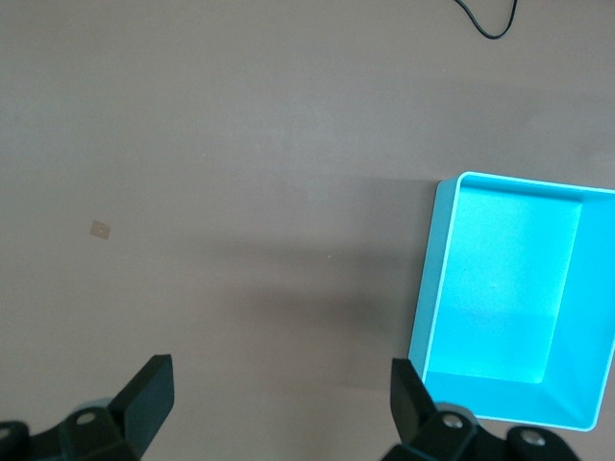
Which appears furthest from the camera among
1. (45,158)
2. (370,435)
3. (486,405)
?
(370,435)

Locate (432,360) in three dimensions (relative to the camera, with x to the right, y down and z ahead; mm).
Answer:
(195, 204, 587)

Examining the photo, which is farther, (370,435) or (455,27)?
(370,435)

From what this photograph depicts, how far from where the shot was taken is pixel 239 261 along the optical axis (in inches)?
22.50

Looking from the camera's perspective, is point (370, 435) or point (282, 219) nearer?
point (282, 219)

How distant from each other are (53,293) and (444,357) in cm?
62.5

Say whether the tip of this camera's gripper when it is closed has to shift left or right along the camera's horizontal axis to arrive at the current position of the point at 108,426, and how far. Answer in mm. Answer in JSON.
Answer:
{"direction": "left", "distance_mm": 46}

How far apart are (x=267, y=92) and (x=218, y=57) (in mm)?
87

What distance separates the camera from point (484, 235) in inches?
22.15

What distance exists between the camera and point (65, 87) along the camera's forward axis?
54.1 centimetres

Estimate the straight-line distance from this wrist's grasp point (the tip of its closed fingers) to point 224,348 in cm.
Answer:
46.0

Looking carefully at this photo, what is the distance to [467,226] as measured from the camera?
0.561 meters

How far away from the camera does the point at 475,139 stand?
54.7cm

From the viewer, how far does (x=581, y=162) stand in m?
0.550

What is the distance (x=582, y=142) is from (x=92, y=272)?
0.769 m

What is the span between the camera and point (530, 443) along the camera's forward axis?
9.3cm

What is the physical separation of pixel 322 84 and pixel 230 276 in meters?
0.317

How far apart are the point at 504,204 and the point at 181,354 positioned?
0.553 m

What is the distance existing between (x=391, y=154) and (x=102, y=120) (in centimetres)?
43.2

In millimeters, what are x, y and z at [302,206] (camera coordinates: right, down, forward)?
(-12, -38, 561)

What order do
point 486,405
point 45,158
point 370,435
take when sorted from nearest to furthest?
point 486,405, point 45,158, point 370,435

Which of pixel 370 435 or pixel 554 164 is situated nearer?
pixel 554 164

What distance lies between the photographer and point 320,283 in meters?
0.575

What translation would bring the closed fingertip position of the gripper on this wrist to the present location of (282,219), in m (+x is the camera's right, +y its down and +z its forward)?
(-0.030, -0.079, 0.399)

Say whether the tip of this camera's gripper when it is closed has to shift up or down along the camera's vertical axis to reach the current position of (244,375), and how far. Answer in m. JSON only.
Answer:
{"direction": "down", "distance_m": 0.170}

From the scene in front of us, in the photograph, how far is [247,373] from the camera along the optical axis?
594 mm

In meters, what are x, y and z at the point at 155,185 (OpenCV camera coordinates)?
(-0.233, -0.070, 0.558)
